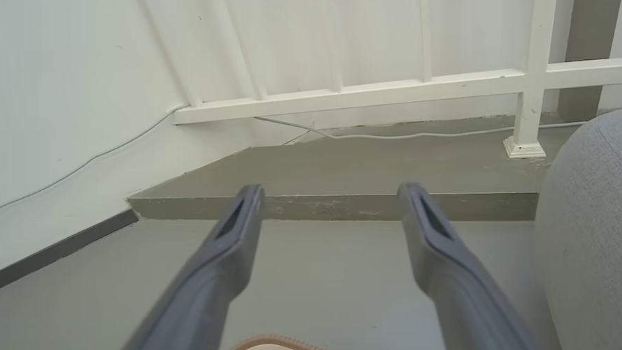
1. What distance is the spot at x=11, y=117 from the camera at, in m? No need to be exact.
approximately 0.75 m
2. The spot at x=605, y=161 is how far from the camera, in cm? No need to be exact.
approximately 32 cm
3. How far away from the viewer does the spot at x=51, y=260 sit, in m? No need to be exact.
approximately 0.93 m
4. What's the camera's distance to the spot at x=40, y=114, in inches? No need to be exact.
approximately 31 in
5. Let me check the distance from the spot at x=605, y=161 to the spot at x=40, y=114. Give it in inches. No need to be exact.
approximately 41 in
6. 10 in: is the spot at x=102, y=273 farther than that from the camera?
yes
